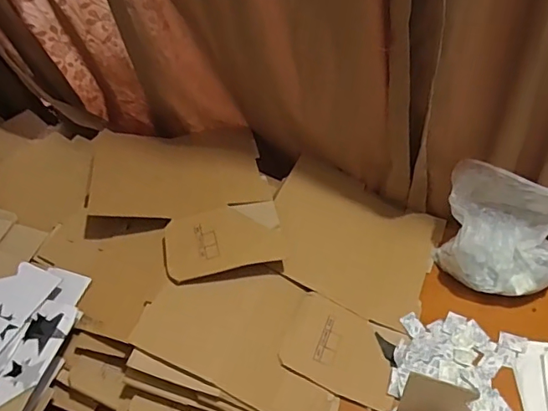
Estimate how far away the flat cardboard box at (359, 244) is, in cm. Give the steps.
Endpoints: (274, 198), (429, 271)
Physical span ≈ 30.4 cm
Span in pixels = √((429 - 274)² + (271 - 198)²) = 171 px
Focal length ≈ 500 px
Depth = focal length · physical span / span in pixels = 500 · 30.4 / 171 = 88.9 cm
